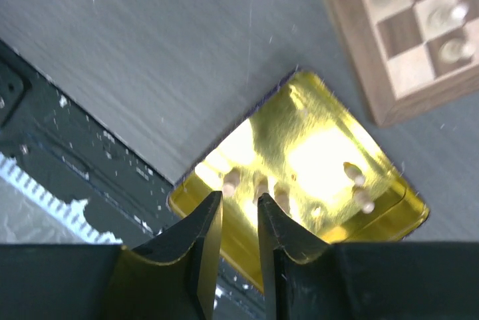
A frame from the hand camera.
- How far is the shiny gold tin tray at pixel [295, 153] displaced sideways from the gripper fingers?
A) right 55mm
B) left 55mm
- A
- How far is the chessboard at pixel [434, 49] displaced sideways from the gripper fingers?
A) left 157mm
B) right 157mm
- B
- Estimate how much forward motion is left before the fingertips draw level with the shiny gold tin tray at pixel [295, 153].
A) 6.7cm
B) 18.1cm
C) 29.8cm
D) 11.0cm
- D
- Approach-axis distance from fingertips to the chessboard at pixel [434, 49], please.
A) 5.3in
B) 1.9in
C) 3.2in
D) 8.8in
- A
